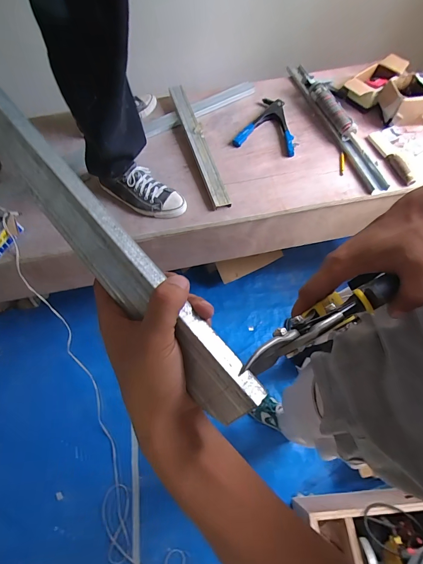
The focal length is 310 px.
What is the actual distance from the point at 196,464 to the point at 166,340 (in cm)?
9.2

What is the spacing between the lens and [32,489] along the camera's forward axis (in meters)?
1.220

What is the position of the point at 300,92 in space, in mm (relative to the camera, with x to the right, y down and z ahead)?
(314, -675, 1110)

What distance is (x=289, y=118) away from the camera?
1.058 meters

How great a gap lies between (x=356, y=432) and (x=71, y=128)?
4.323 ft

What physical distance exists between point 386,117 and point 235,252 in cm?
62.6

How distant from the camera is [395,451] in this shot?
353 mm

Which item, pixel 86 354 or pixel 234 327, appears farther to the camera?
pixel 234 327

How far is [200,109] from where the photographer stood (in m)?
1.076

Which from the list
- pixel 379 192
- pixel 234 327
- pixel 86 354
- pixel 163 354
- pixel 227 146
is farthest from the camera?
pixel 234 327

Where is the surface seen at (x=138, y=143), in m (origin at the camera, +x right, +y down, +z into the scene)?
(-0.201, -0.379, 0.830)

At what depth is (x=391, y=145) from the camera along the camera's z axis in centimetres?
98.0

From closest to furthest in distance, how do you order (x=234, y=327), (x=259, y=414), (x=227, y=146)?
(x=227, y=146) < (x=259, y=414) < (x=234, y=327)

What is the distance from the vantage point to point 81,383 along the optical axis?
1.352m

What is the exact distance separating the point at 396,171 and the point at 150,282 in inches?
38.84

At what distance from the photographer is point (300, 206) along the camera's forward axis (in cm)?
90.5

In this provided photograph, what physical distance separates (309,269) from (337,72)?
32.21 inches

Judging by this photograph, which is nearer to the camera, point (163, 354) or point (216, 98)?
point (163, 354)

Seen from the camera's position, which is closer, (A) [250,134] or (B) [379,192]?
(B) [379,192]

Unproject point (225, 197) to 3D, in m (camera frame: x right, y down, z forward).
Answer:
(0.039, -0.247, 0.903)

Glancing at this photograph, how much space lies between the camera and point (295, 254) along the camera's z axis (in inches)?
61.04

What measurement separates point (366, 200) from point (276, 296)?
700 mm

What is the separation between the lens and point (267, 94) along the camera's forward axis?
1118 millimetres
